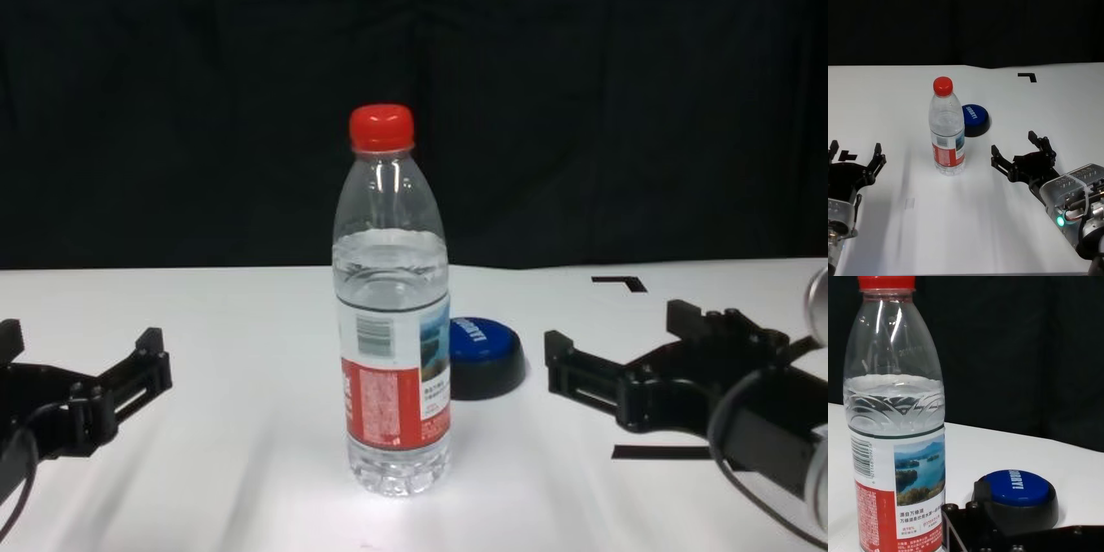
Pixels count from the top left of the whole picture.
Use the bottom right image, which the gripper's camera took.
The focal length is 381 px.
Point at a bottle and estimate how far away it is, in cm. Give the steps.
Pixel: (894, 441)
Opposite edges: (849, 428), (944, 427)
Apparent span = √((944 − 849)² + (428 − 427)²) = 95 px
Actual span ≈ 5.9 cm
Depth = focal length × actual span / apparent span = 381 × 5.9 / 95 = 23.7 cm
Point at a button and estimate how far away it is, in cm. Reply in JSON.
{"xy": [1017, 497], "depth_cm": 34.7}
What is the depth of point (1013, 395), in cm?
61.0
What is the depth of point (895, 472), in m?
0.23
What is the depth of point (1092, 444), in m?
0.56
